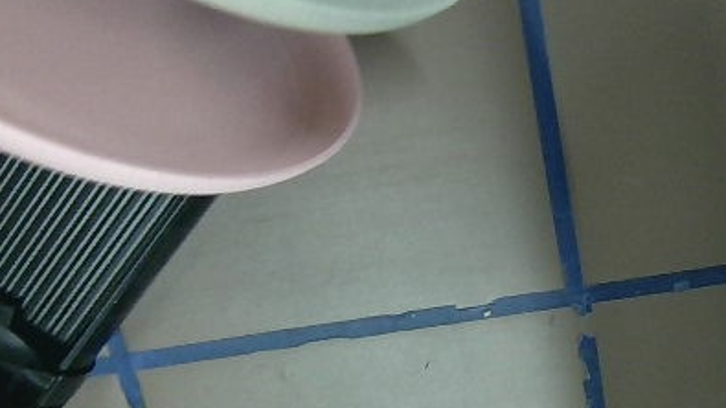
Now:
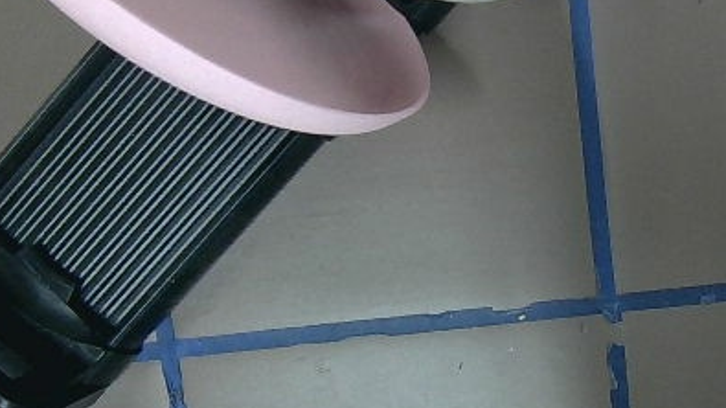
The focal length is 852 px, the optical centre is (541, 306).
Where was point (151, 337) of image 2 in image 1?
[103, 352]
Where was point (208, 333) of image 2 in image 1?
[162, 345]
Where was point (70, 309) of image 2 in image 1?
[13, 334]
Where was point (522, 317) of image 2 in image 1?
[488, 313]
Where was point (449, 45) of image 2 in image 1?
hidden
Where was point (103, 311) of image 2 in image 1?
[49, 329]
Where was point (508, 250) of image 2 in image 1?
[468, 246]
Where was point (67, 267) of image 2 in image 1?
[3, 287]
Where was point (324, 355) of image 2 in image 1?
[285, 361]
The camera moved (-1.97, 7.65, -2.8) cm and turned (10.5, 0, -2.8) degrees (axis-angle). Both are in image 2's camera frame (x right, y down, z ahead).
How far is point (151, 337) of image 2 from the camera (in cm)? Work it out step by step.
Same point in image 1: (103, 352)
Lens distortion: small
Corrected for the turn = (103, 352) rotated by (-10.5, 0, 2.8) degrees = (86, 490)
Disparity in y = 490 - 337 = 153 px
Pixels from centre = 490 - 306 = 184 px
Depth = (focal length · move down - pixels from centre · move ahead) / disparity = (852 · 7.65 - 184 · (-2.8)) / 153 = (6517.8 - (-515.2)) / 153 = 7033 / 153 = 46.0 cm
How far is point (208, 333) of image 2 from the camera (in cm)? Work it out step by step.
Same point in image 1: (162, 345)
Lens distortion: small
Corrected for the turn = (162, 345) rotated by (-10.5, 0, 2.8) degrees = (148, 485)
Disparity in y = 485 - 333 = 152 px
Pixels from centre = 485 - 306 = 179 px
Depth = (focal length · move down - pixels from centre · move ahead) / disparity = (852 · 7.65 - 179 · (-2.8)) / 152 = (6517.8 - (-501.2)) / 152 = 7019 / 152 = 46.2 cm
